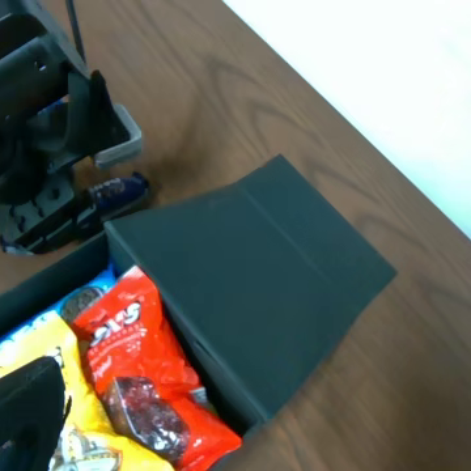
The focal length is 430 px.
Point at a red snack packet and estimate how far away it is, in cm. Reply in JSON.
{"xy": [145, 380], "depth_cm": 31.4}
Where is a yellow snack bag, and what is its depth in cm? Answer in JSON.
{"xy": [93, 449], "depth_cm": 27.9}
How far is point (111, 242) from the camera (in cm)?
35.3
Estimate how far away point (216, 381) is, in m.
0.325
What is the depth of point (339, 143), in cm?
56.4
